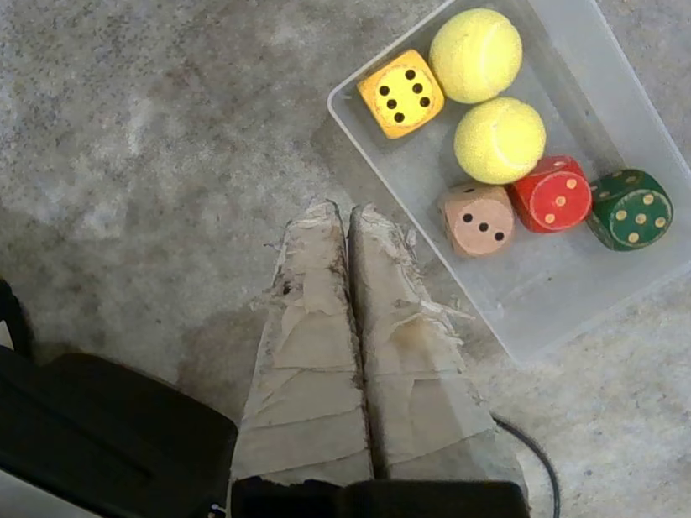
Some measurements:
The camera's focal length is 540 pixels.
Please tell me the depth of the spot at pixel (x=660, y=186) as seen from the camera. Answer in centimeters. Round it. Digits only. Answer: 42
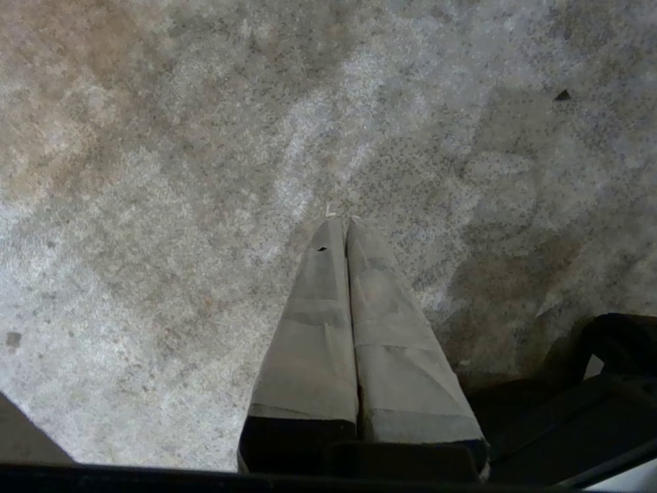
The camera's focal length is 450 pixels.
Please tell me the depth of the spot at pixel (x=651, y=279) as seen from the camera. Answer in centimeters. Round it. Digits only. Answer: 51
